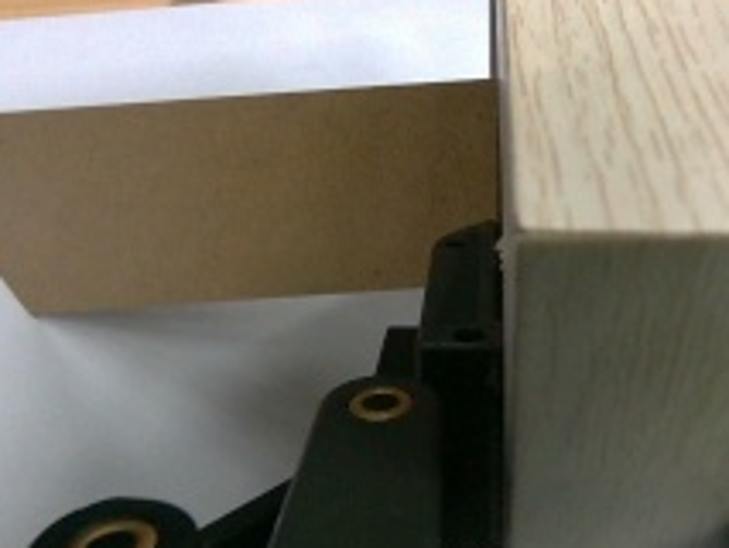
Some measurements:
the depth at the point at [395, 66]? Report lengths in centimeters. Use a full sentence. In camera coordinates, the point at [395, 66] has a depth of 42.1 centimeters.
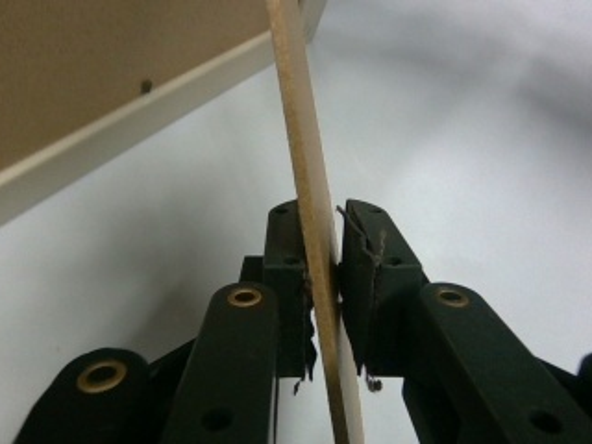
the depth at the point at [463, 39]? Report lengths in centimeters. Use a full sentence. In camera coordinates, the point at [463, 39] has a depth of 29.2 centimeters.
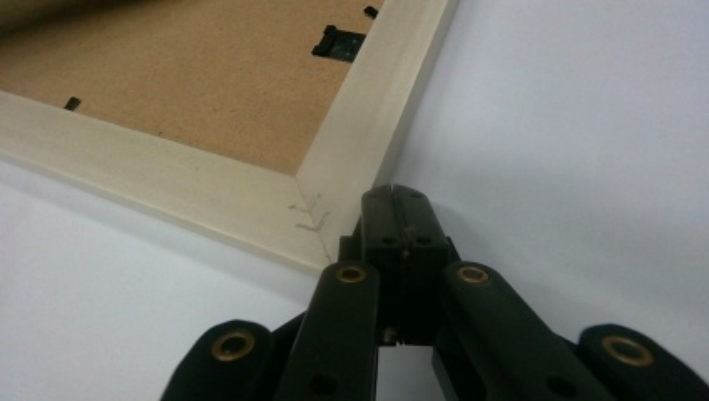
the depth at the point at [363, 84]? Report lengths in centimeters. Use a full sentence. In camera coordinates, the point at [363, 84] has a depth of 16.3 centimeters.
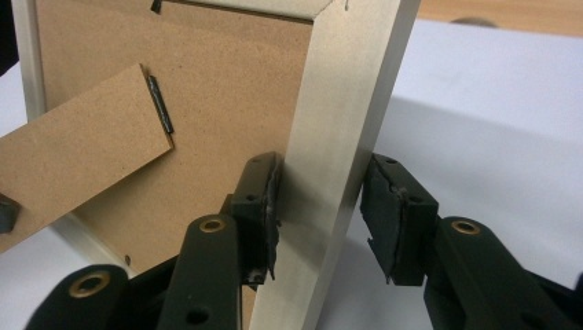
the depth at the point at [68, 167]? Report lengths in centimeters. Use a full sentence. In camera coordinates, the point at [68, 167] has a depth of 16.5 centimeters.
